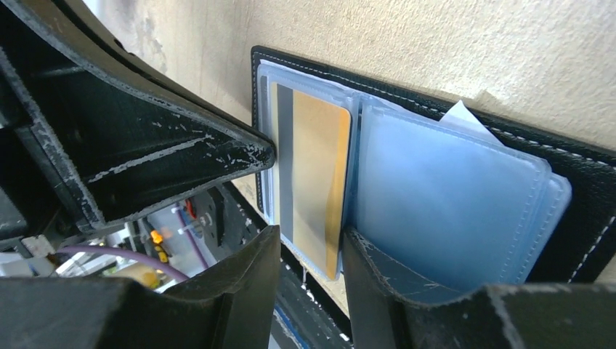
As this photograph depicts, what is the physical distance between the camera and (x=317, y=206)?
147 millimetres

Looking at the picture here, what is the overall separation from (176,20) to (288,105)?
15.5 cm

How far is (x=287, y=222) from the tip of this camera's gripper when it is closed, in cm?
3.1

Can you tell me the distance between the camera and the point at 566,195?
0.074 metres

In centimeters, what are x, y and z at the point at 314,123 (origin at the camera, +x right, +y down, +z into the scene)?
(0.0, -2.3, 13.1)

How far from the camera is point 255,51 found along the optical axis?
6.37 inches

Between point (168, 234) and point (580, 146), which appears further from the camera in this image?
point (168, 234)

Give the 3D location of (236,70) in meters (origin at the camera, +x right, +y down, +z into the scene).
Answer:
(-0.046, -0.064, 0.187)

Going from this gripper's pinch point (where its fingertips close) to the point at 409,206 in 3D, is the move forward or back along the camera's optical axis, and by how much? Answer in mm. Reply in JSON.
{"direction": "back", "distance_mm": 39}

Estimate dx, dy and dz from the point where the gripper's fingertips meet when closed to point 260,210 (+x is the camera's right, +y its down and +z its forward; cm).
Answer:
(-3.5, -0.5, 6.8)

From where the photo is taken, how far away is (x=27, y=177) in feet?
0.360

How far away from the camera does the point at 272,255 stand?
0.115 meters

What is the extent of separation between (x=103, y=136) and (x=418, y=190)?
4.78 inches

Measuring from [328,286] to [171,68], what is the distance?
0.230m

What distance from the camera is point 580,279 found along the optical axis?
0.261 feet

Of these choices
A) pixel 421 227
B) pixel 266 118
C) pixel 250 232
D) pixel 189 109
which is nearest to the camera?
pixel 421 227

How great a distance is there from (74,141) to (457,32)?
13.4cm

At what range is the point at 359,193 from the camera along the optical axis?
0.128m

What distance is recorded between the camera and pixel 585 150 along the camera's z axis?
0.232ft

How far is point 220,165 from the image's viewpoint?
0.150 metres

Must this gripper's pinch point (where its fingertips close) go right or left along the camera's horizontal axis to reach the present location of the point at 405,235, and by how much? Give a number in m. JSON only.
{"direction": "right", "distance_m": 0.035}

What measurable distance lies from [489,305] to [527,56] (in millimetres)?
68

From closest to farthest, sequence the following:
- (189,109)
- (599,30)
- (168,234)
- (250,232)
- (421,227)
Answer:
(599,30)
(421,227)
(189,109)
(250,232)
(168,234)

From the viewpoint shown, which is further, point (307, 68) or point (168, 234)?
point (168, 234)

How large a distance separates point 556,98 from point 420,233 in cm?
5.6

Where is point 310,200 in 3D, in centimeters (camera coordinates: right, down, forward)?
(-0.2, 1.0, 15.0)
